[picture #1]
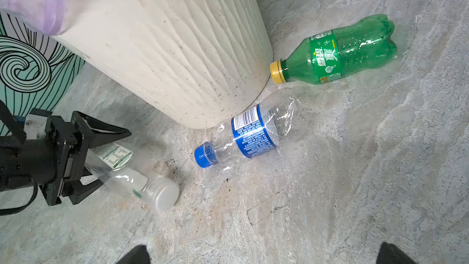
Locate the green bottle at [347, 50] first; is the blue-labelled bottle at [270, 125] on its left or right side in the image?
left
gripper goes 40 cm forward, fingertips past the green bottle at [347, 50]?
yes
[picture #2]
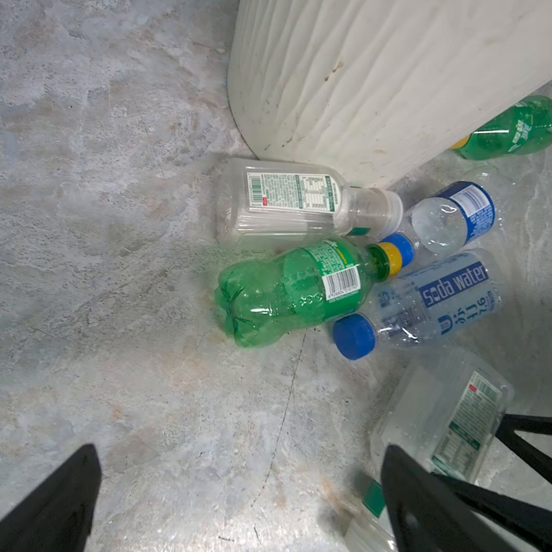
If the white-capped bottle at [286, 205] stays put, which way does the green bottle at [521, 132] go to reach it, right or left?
left
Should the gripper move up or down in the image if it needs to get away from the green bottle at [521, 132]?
down
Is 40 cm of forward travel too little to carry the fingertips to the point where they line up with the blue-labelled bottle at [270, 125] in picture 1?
no
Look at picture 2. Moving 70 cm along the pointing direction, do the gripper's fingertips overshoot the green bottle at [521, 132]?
yes
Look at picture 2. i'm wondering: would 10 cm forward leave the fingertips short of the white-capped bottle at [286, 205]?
yes
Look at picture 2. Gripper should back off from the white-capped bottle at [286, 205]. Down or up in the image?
down
